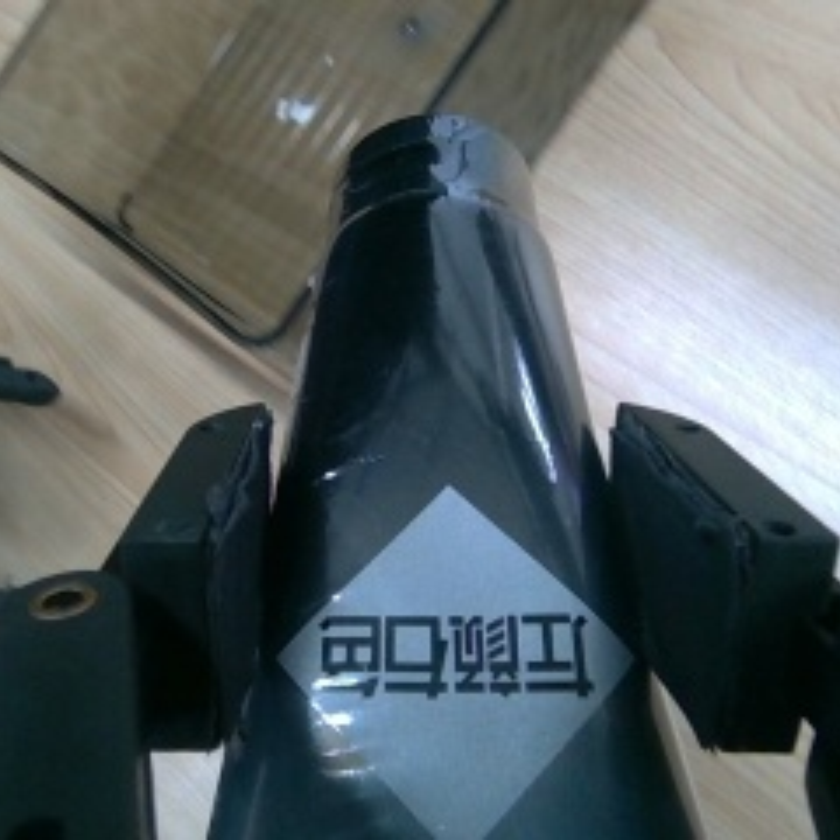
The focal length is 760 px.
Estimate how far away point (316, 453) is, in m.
0.095
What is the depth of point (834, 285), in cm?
22.6
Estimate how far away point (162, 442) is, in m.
0.303
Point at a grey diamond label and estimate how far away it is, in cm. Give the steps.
Location: (453, 663)
Edges: (364, 764), (545, 569)
Apparent size = sqrt((545 - 364)^2 + (764 - 569)^2) = 266 px
Actual size: about 2.8 cm
Depth = focal length * actual size / apparent size = 760 * 2.8 / 266 = 8.0 cm
